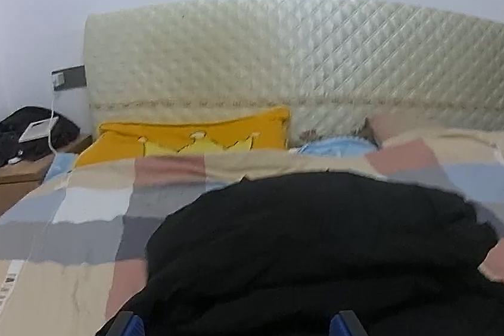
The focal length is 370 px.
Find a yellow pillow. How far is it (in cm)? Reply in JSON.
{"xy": [255, 131], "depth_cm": 101.7}
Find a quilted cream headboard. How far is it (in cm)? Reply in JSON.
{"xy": [331, 59], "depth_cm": 110.5}
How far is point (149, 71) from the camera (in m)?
1.15
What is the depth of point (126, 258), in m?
0.61
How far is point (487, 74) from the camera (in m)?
1.04
